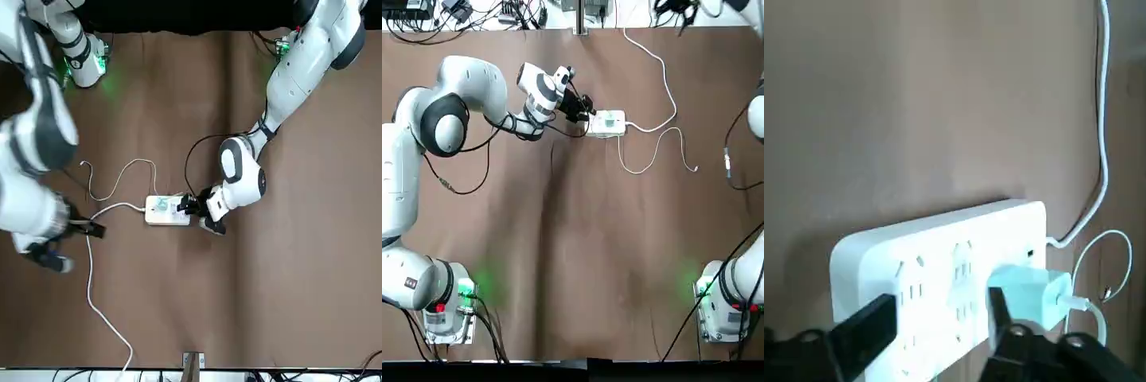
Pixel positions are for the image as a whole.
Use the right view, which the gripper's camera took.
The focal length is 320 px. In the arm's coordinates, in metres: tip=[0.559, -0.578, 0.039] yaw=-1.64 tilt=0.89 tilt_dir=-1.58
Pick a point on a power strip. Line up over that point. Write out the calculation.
Power strip: pixel (948, 267)
Where the gripper would land: (917, 293)
Offset right in the image ≈ 0.023 m
Offset up in the image ≈ 0.009 m
Image right, in the arm's axes = (cos(yaw), sin(yaw)) = (cos(-1.64), sin(-1.64)) = (-0.069, -0.998)
Image up, in the arm's axes = (-sin(yaw), cos(yaw)) = (0.998, -0.069)
Move = offset right · image right + offset up · image up = 0.023 · (-0.069, -0.998) + 0.009 · (0.998, -0.069) = (0.007, -0.024) m
Target = tip + move = (0.559, -0.578) + (0.007, -0.024) = (0.566, -0.602) m
Distance to move = √(0.007² + (-0.024)²) = 0.025 m
Lined up before the move (within 0.02 m)? 0.025 ≥ 0.02, so no
